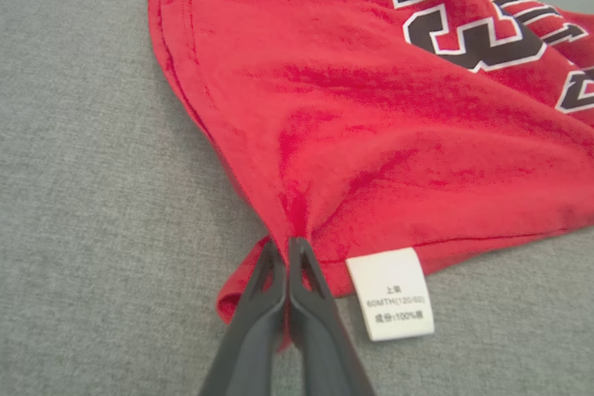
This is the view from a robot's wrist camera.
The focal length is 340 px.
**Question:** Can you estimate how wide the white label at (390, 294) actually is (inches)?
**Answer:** I'd put it at 0.9 in.

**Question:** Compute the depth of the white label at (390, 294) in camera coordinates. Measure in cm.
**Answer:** About 11.4 cm from the camera.

